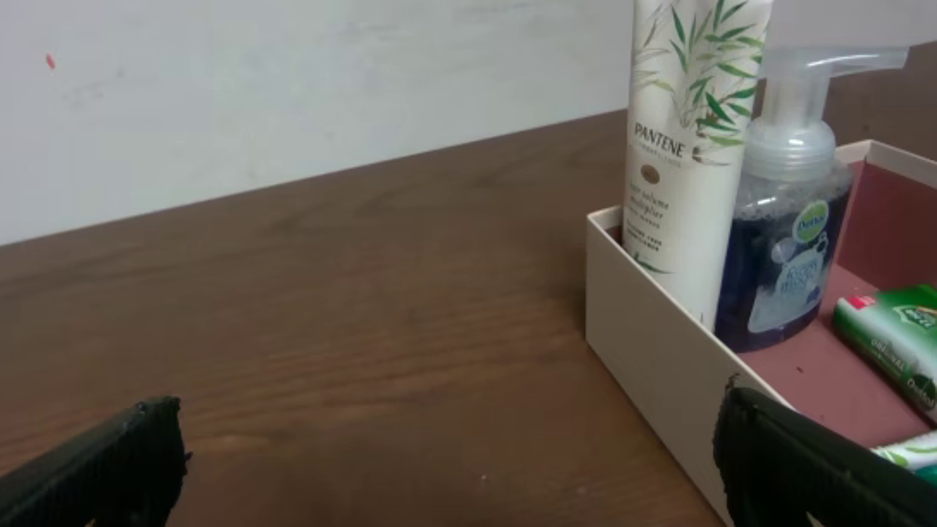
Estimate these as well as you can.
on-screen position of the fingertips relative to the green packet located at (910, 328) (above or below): below
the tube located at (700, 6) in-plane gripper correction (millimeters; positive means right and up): (102, 53)
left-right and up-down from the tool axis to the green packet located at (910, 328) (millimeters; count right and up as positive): (244, -102)
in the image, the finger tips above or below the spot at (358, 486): above
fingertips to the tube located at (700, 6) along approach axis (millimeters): 162
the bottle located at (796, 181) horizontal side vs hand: right
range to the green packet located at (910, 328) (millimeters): 285
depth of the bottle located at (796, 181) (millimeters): 272
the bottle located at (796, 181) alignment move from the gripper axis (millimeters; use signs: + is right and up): (176, -29)
